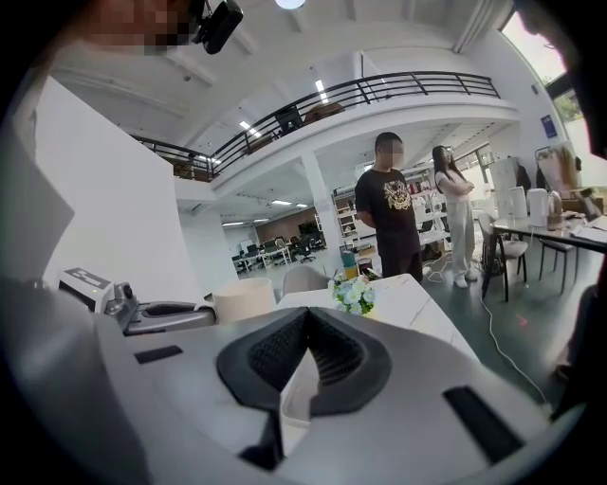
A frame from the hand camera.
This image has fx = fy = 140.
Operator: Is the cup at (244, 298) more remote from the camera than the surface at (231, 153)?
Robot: nope
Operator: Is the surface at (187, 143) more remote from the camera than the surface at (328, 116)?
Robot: yep
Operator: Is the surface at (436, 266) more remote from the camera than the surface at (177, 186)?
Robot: nope
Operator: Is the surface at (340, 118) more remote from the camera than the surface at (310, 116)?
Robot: nope
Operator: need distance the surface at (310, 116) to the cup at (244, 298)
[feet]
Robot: 11.8
